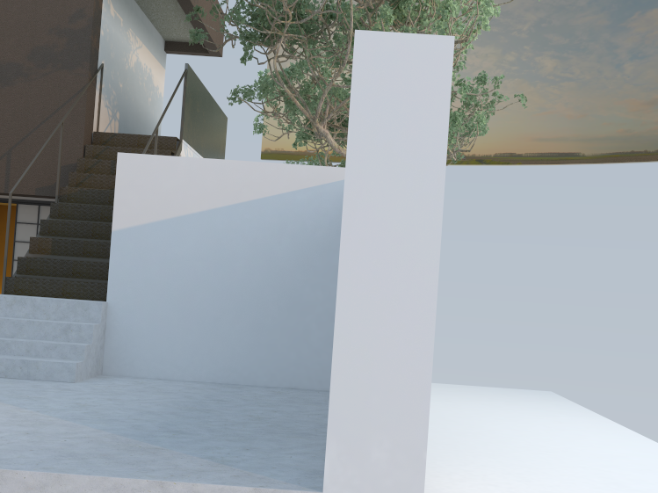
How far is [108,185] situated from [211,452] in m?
5.88

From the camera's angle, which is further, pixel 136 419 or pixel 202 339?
pixel 202 339

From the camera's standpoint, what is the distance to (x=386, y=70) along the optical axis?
12.5ft

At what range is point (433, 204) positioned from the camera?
3754mm

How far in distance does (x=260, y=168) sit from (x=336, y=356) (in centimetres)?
442

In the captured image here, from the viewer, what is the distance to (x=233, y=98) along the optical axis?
1070 cm

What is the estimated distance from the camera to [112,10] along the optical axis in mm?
10970

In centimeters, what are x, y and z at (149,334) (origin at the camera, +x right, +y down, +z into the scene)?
(-180, 89, 781)

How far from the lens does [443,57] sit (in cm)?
380

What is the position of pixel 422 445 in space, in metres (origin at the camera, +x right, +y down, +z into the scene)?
(0.45, 0.95, 3.68)

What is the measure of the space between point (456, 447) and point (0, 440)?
19.5 ft

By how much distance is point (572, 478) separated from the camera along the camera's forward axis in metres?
7.82

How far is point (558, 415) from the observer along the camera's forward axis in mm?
12597

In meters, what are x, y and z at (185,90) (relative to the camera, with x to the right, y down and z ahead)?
(-1.93, -2.10, 10.64)

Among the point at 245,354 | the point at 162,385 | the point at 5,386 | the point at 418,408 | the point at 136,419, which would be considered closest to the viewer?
the point at 418,408

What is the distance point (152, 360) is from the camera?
779cm

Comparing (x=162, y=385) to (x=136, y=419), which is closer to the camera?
(x=136, y=419)

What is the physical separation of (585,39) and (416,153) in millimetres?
17982

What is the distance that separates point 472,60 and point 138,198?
1524 cm

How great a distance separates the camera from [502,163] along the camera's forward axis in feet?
67.8

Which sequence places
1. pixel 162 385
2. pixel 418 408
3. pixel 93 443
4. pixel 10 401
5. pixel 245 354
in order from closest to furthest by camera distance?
pixel 418 408
pixel 93 443
pixel 10 401
pixel 162 385
pixel 245 354

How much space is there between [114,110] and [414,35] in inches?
327

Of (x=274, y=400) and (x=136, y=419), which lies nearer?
(x=136, y=419)
